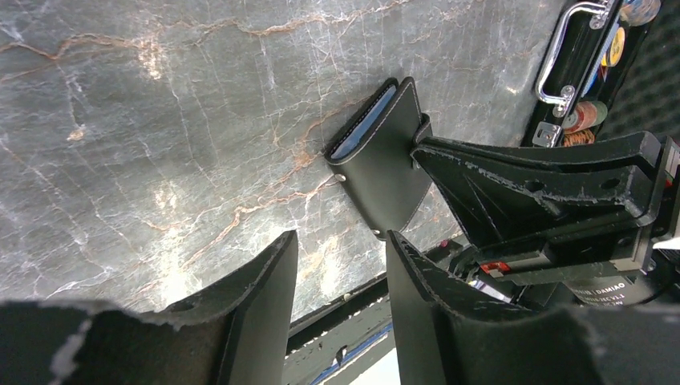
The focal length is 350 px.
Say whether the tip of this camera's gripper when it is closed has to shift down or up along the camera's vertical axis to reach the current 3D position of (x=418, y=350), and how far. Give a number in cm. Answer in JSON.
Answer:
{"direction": "down", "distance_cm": 1.9}

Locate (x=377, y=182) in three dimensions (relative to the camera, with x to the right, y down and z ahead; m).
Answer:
(0.021, -0.008, 0.232)

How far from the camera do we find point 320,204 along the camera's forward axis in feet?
0.75

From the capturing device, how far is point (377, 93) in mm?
220

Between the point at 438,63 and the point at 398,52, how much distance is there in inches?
1.91

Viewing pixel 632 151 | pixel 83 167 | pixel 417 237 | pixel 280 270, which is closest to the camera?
pixel 280 270

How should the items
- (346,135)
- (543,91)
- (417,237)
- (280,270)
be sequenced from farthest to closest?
(543,91) > (417,237) > (346,135) > (280,270)

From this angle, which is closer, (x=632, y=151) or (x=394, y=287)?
(x=394, y=287)

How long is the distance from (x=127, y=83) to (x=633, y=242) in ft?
0.70

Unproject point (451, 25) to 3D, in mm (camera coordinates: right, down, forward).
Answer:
(74, -119, 243)

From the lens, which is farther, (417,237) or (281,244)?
(417,237)

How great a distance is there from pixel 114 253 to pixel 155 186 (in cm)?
3.4

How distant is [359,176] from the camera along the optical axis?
0.22m

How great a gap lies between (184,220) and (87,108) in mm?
63

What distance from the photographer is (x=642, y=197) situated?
0.488 ft

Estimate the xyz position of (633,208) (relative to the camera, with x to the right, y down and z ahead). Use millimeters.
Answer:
(122, 6, 146)

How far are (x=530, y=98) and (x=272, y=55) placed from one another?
14.01 inches

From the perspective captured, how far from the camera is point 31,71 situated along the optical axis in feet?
0.35

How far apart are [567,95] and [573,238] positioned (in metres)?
0.29

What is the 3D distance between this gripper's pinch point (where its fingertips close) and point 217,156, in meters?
0.07

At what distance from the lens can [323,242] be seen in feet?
0.81

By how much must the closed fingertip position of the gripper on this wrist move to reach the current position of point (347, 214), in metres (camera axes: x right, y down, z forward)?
(0.003, -0.003, 0.105)

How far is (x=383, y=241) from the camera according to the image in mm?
281

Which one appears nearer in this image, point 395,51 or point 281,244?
point 281,244

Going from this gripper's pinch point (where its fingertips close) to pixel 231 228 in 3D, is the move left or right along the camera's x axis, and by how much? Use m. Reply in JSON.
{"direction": "left", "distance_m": 0.059}

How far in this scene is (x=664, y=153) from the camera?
162 millimetres

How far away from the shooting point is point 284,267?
0.11 m
